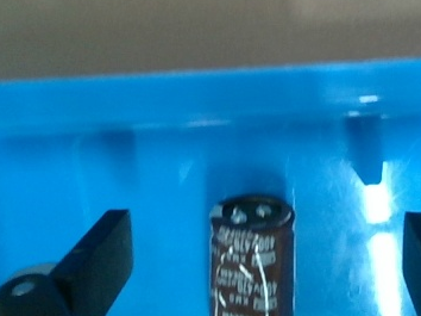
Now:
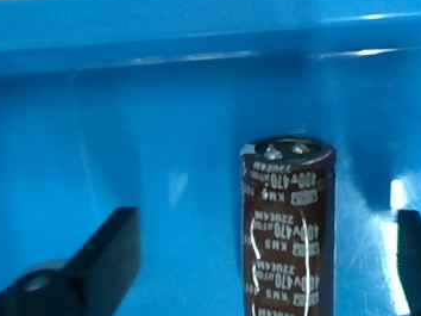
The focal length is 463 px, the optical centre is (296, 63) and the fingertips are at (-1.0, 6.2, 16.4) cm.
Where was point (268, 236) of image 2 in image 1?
[232, 292]
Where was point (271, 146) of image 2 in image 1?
[237, 207]
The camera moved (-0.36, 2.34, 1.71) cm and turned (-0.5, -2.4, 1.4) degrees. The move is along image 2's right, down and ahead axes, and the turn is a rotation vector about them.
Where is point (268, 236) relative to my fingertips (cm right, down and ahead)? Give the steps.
Match in image 1: (232, 292)
Lens distortion: small
Corrected for the turn = (232, 292) rotated by (0.5, 2.4, -1.4) degrees = (257, 287)
Parallax in y = 287 - 236 = 51 px
Pixels from centre = 287 - 63 = 224 px
Depth = (focal length * move down - pixels from centre * move ahead) / parallax = (463 * 2.34 - 224 * 1.71) / 51 = (1083.42 - 383.04) / 51 = 700.38 / 51 = 13.7 cm
Right of the camera = (x - centre x) * depth / focal length = (268 - 296) * 13.7 / 463 = -0.8 cm
Down from the camera = (y - centre y) * depth / focal length = (236 - 63) * 13.7 / 463 = 5.1 cm
From the fingertips = (right, down, depth) - fingertips = (-0.8, 5.1, 13.7) - (-1.0, 6.2, 16.4) = (0.2, -1.1, -2.7) cm
Would the fingertips close on that exact spot? maybe
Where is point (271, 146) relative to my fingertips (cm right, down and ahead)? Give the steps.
Match in image 1: (237, 207)
Lens distortion: small
Corrected for the turn = (237, 207) rotated by (0.5, 2.4, -1.4) degrees = (260, 203)
Parallax in y = 203 - 146 = 57 px
Pixels from centre = 203 - 63 = 140 px
Depth = (focal length * move down - pixels from centre * move ahead) / parallax = (463 * 2.34 - 140 * 1.71) / 57 = (1083.42 - 239.4) / 57 = 844.02 / 57 = 14.8 cm
Right of the camera = (x - centre x) * depth / focal length = (271 - 296) * 14.8 / 463 = -0.8 cm
Down from the camera = (y - centre y) * depth / focal length = (146 - 63) * 14.8 / 463 = 2.7 cm
From the fingertips = (right, down, depth) - fingertips = (-0.8, 2.7, 14.8) - (-1.0, 6.2, 16.4) = (0.2, -3.5, -1.6) cm
Would the fingertips close on that exact spot? no
